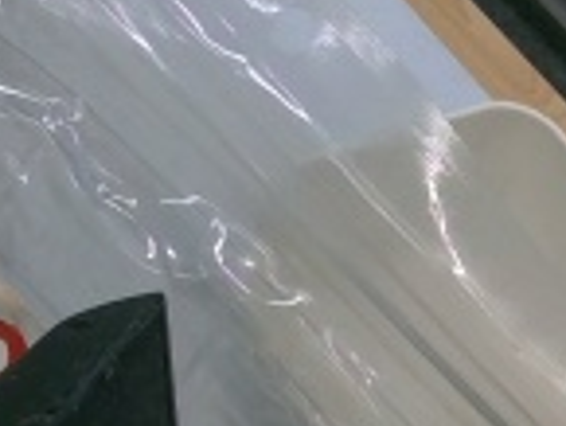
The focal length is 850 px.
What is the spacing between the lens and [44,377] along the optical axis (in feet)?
0.258

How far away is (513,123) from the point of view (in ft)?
1.153

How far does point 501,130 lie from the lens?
35.5 centimetres

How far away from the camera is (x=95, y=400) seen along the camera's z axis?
3.08 inches

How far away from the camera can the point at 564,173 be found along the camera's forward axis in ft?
1.127
